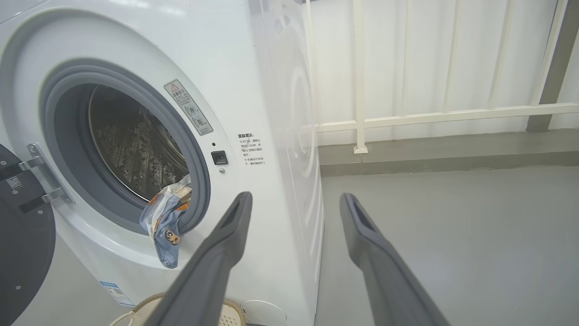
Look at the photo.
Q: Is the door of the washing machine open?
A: Yes, it's open.
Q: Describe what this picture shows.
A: A gripper's two dark fingers reach toward a white front-loading machine with a piece of cloth hanging out of its round opening, beside a grey floor and a pale railing.
Q: Compared with the spot at [199, 210], is the spot at [320, 66] farther from the camera? Answer yes or no.
A: yes
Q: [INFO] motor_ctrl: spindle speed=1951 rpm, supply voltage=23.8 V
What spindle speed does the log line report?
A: The log line reports a spindle speed of 1951 rpm.
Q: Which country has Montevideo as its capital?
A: Uruguay
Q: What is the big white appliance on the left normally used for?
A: It is normally used for washing clothes.
